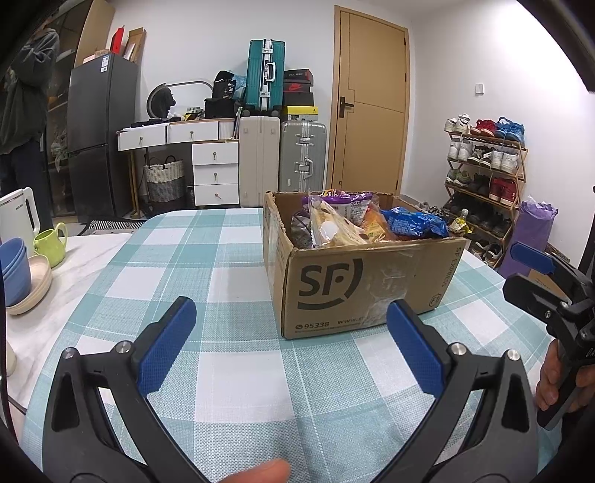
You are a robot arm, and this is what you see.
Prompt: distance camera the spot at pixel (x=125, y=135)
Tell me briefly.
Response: That's 1.27 m.

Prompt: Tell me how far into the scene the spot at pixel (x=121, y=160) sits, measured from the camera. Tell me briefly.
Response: Its depth is about 1.45 m.

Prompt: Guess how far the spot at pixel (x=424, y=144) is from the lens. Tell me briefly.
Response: 2.02 m from the camera.

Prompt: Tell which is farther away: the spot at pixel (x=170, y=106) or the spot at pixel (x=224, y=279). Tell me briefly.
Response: The spot at pixel (x=170, y=106) lies farther out.

